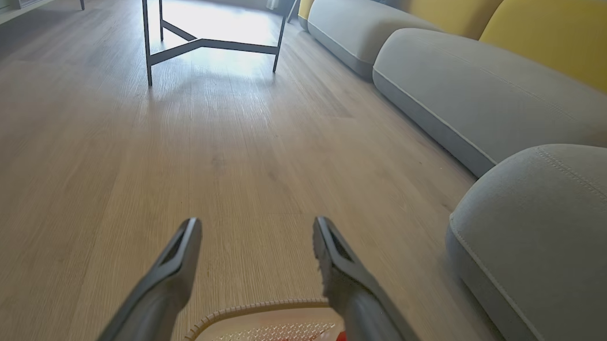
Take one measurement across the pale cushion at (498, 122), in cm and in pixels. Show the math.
Actual span ≈ 45.4 cm
Endpoints: (477, 175), (525, 59)
Apparent span = √((525 - 477)² + (175 - 59)²) = 126 px
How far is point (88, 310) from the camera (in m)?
0.482
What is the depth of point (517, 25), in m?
1.309
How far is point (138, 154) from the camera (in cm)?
82.2
